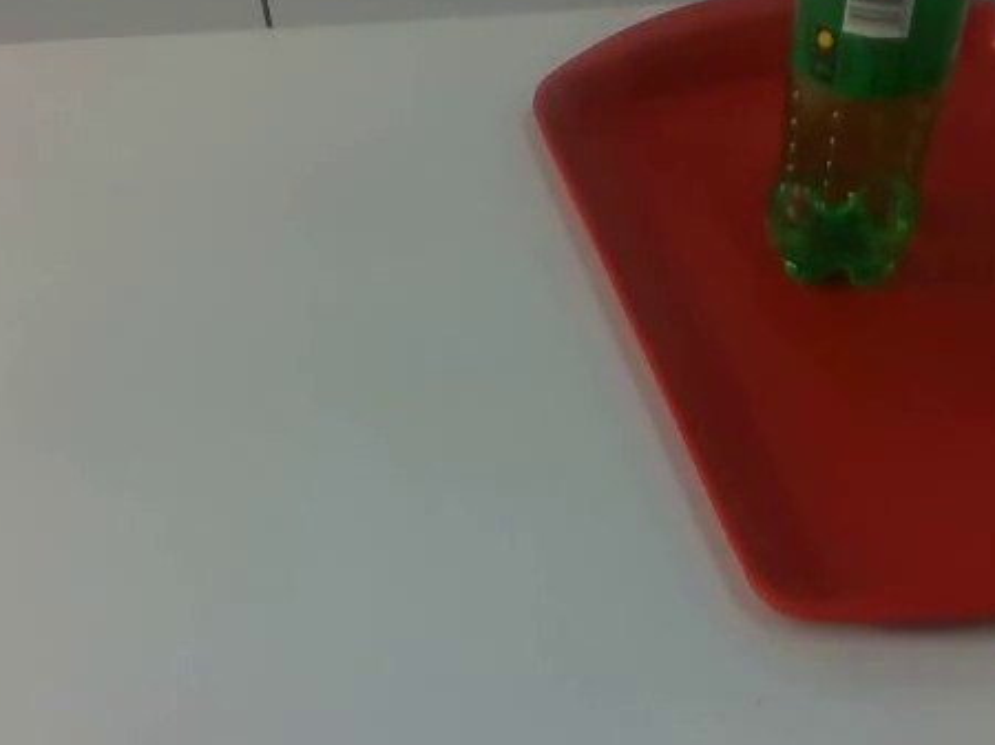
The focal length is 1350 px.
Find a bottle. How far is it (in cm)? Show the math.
Pixel: (876, 27)
Edge pixels: (789, 112), (931, 129)
Span in the image = sqrt((931 - 789)^2 + (129 - 112)^2) = 143 px
Real span ≈ 5.5 cm
Distance from the camera = focal length * real span / span in the image = 1350 * 5.5 / 143 = 51.9 cm
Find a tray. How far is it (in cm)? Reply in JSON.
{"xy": [954, 443], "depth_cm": 52.5}
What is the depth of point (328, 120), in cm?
68.3
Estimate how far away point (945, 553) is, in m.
0.491
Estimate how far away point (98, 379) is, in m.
0.567
